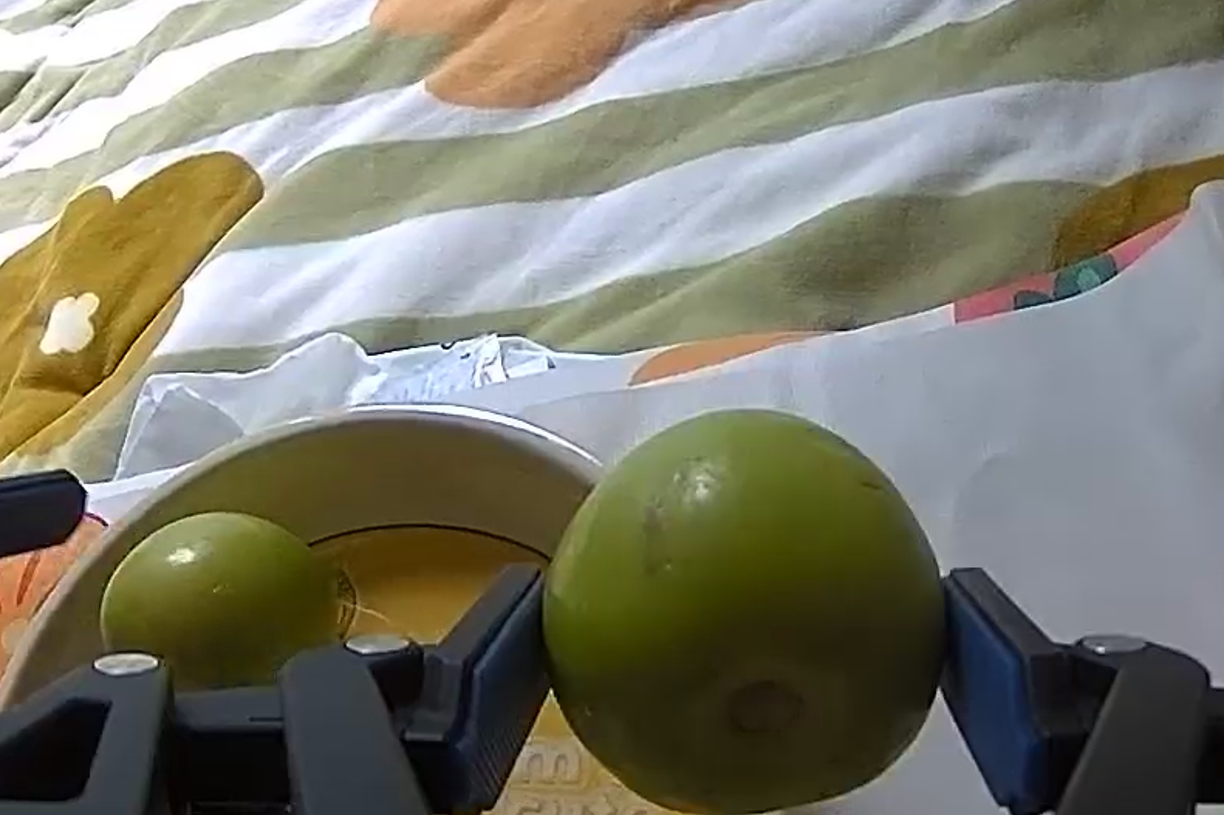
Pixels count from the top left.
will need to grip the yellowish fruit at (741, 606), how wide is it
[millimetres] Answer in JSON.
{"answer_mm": 45}
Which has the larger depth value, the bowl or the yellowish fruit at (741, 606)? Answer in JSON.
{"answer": "bowl"}
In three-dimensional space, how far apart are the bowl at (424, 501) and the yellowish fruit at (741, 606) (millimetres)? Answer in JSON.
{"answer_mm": 173}
